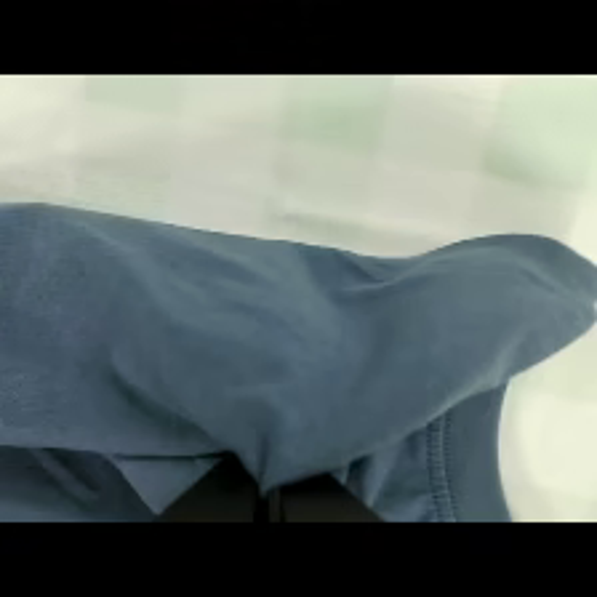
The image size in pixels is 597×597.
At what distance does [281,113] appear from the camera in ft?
0.764

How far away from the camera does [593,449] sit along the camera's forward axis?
0.247 metres

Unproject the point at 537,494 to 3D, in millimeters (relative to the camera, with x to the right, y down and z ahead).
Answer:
(114, 66, 252)

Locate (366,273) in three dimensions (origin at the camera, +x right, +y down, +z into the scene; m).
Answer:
(0.040, -0.022, 0.226)

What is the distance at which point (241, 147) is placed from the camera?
0.776 feet

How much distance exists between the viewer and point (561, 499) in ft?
0.825

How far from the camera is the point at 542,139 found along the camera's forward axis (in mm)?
225

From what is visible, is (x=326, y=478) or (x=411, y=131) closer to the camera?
(x=326, y=478)

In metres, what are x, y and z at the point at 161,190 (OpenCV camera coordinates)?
(-0.039, -0.057, 0.242)

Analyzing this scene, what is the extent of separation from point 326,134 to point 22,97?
0.396ft

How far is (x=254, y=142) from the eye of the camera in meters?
0.235

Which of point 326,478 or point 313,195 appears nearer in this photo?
point 326,478

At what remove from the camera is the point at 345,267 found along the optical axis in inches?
8.99

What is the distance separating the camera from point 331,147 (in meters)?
0.232

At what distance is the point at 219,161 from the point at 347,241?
0.059 meters

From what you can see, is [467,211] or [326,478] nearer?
[326,478]

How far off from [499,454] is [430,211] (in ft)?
0.338

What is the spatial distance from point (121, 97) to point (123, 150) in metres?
0.020

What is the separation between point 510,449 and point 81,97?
222 millimetres

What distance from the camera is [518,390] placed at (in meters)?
0.246
